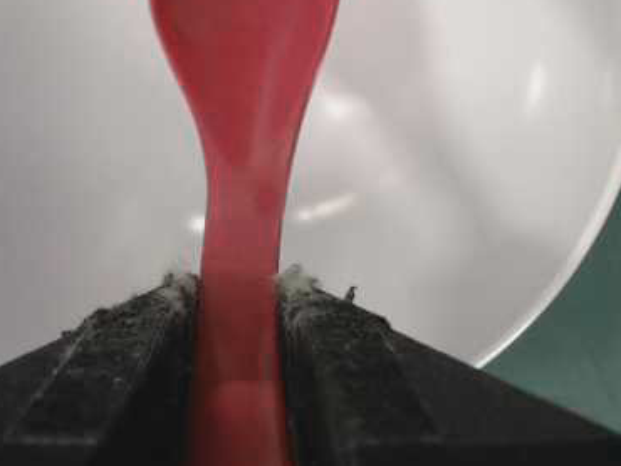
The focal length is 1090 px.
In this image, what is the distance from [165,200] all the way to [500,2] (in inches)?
3.31

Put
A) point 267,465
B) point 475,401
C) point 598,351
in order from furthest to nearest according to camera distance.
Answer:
point 598,351
point 267,465
point 475,401

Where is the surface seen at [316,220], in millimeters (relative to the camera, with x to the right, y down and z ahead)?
(1, -3, 238)

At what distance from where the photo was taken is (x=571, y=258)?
0.19m

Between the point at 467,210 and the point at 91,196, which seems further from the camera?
the point at 91,196

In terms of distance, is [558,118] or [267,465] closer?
[267,465]

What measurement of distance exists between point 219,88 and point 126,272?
0.240ft

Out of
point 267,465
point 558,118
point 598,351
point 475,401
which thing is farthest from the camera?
point 598,351

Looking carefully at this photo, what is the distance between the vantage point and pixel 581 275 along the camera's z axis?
0.842 feet

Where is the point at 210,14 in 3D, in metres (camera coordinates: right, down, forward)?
(-0.016, -0.035, 0.173)

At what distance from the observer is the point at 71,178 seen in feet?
0.78

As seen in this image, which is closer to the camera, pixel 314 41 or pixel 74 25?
pixel 314 41

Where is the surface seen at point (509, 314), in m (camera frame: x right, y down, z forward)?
(0.035, 0.014, 0.193)

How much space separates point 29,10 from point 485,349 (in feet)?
0.40

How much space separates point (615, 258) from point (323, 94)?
77mm

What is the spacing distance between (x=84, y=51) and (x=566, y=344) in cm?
13.1

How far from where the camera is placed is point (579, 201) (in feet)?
0.62

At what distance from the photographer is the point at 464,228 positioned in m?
0.21

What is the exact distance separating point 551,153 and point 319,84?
62 millimetres

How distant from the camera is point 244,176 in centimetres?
16.7

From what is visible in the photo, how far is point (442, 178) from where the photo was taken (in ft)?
0.73

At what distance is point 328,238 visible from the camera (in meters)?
0.23

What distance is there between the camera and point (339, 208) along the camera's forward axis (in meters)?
0.24
